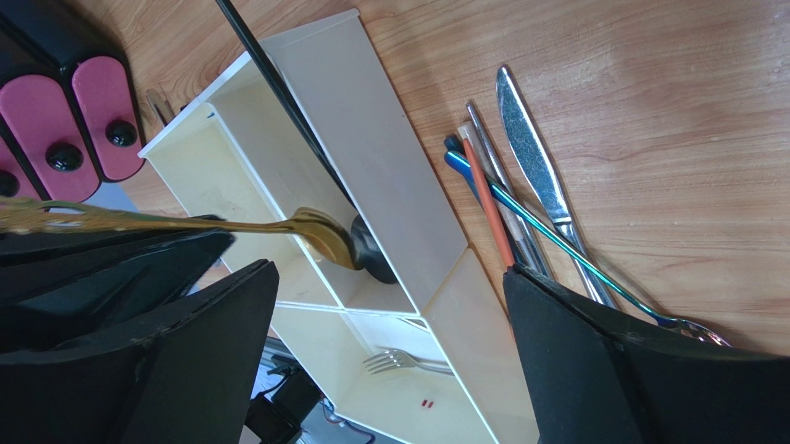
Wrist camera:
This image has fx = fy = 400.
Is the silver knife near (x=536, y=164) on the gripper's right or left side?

Right.

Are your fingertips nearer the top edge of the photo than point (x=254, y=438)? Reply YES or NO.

YES.

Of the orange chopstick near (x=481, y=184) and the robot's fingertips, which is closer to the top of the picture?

The orange chopstick near (x=481, y=184).

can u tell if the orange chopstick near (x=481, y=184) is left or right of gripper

Right.

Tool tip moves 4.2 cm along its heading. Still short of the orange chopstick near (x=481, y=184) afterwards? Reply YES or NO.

YES.

